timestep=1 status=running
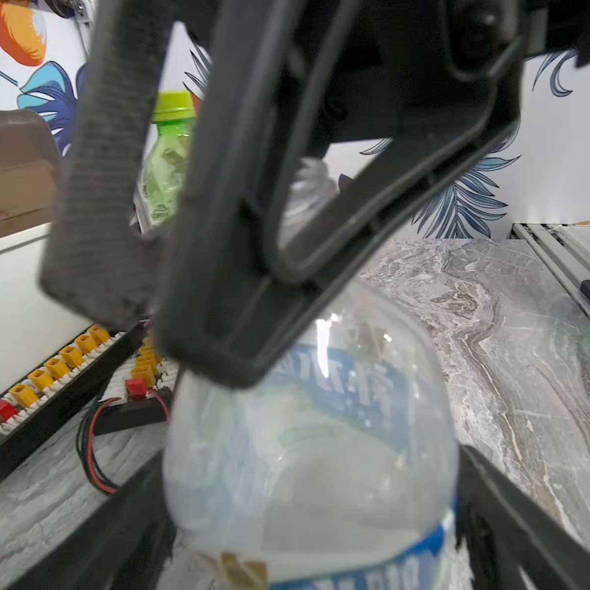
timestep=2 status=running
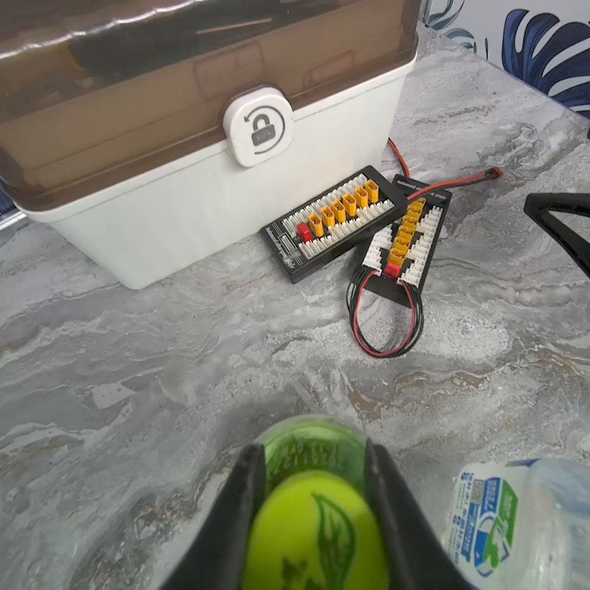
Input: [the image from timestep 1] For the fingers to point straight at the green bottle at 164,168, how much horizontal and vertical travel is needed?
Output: 109 millimetres left; 47 millimetres up.
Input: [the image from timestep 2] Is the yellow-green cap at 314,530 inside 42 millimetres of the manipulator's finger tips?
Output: Yes.
